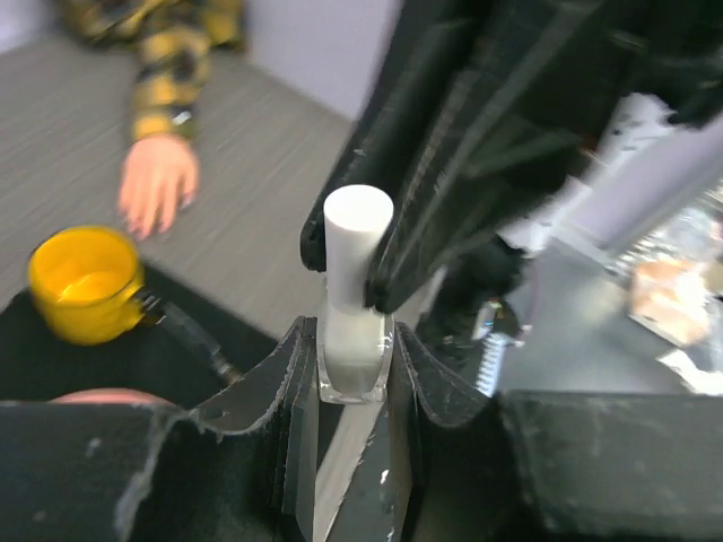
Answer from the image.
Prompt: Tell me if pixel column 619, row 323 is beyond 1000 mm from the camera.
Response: No.

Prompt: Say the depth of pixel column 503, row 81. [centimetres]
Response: It's 10 cm away.

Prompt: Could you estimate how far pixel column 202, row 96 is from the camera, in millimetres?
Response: I'd estimate 709 mm.

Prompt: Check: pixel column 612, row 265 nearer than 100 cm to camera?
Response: Yes.

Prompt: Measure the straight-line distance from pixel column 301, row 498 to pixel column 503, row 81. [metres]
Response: Around 0.10 m.

